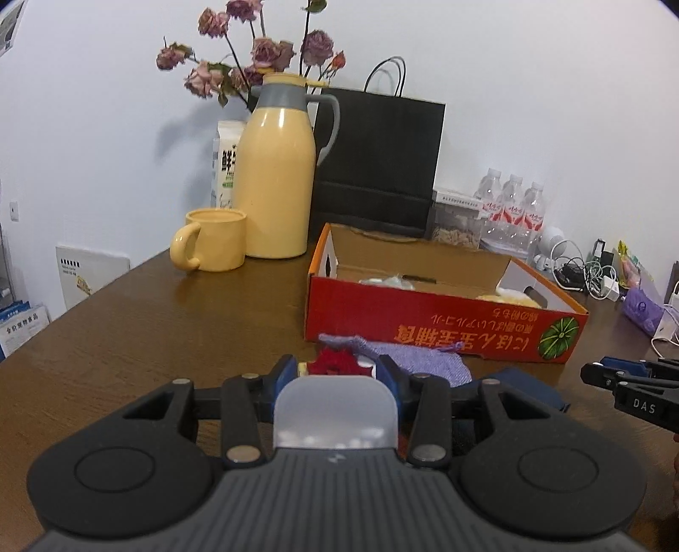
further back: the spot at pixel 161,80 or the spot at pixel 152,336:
The spot at pixel 161,80
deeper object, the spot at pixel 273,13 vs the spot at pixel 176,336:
The spot at pixel 273,13
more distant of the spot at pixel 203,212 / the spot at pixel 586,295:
The spot at pixel 586,295
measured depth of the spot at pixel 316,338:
30.4 cm
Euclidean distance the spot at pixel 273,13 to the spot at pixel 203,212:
56.4 cm
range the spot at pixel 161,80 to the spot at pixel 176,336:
77.4 cm
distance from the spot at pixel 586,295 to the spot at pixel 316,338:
69.9 cm
